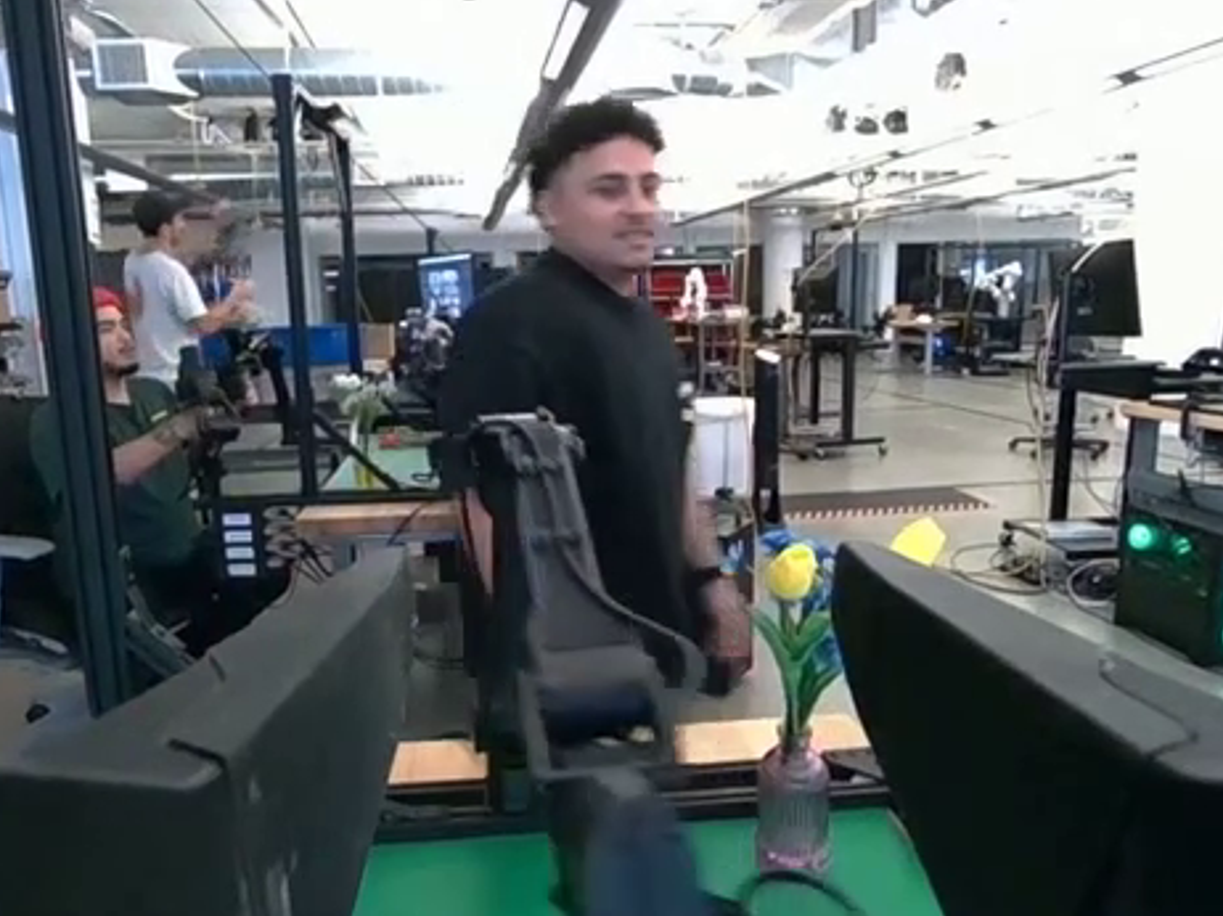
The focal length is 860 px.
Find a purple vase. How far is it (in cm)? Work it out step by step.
Location: (792, 835)
Opposite edges: (758, 802), (827, 802)
Size in pixels = 827 - 758 = 69 px
Actual size: about 5.8 cm
Distance = focal length * actual size / size in pixels = 860 * 5.8 / 69 = 72.3 cm
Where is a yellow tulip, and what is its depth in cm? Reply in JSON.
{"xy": [792, 570], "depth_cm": 65.0}
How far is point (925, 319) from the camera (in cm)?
517.3
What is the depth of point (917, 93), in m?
4.816
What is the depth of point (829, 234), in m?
5.198
